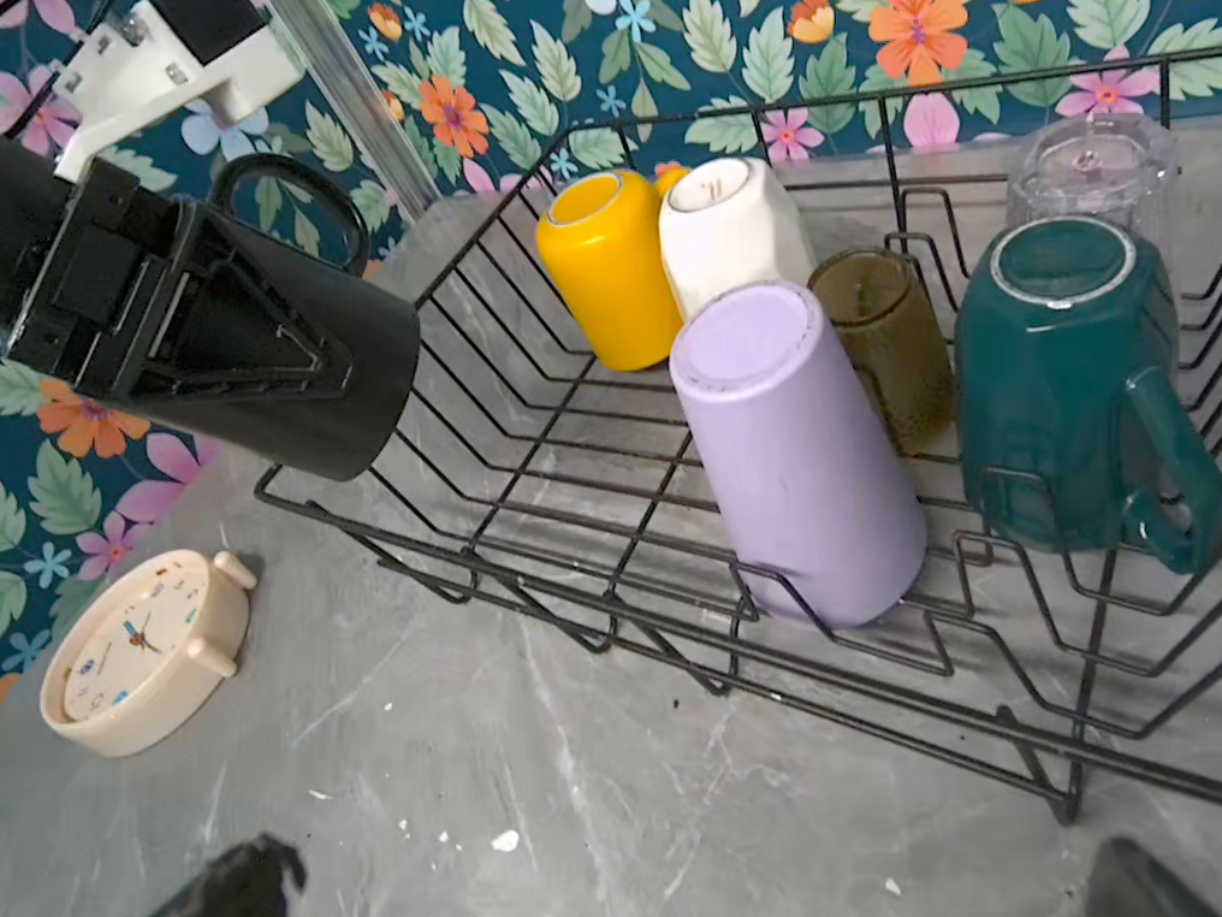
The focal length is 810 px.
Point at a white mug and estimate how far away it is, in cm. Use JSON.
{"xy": [730, 214], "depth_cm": 39.8}
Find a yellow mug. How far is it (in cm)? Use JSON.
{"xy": [601, 224], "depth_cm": 47.3}
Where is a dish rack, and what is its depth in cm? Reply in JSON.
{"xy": [1043, 670], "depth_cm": 33.8}
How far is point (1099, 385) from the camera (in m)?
0.280
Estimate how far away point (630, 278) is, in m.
0.490
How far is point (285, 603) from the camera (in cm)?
55.1
